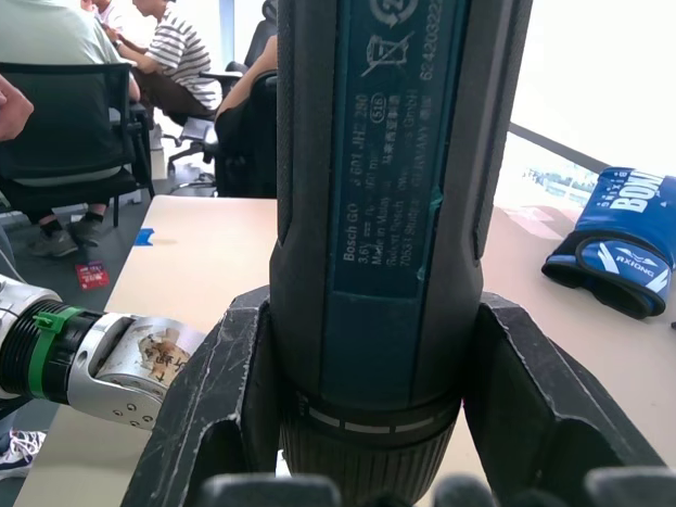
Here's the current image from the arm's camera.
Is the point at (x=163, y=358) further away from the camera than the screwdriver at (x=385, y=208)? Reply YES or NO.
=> YES
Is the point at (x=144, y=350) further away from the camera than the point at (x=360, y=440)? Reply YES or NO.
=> YES
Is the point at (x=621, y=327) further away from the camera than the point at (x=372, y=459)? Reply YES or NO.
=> YES
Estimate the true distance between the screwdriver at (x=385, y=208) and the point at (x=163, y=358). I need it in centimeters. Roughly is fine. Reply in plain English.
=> About 21cm apart.
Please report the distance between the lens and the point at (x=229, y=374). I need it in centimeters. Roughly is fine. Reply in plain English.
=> About 6cm from the camera.
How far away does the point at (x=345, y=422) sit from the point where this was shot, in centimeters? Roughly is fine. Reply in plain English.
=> Depth: 7cm.
